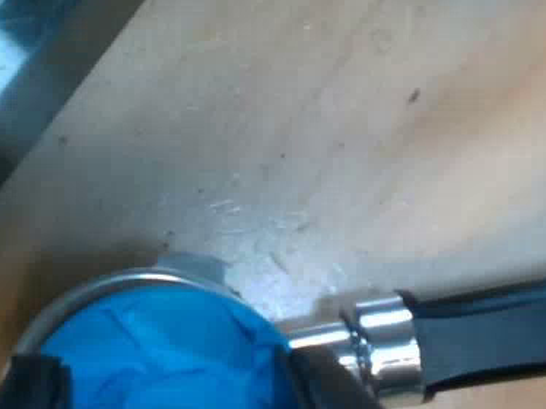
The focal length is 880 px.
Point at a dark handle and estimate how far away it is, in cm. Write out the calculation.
Location: (511, 332)
Endpoints: (504, 288), (516, 376)
Size in the image = √((516 - 504)² + (376 - 288)²) = 89 px
Real size ≈ 1.9 cm
Distance = focal length · real size / size in the image = 880 · 1.9 / 89 = 18.8 cm
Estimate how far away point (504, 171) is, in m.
0.22
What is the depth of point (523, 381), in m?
0.22
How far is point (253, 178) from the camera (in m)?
0.22
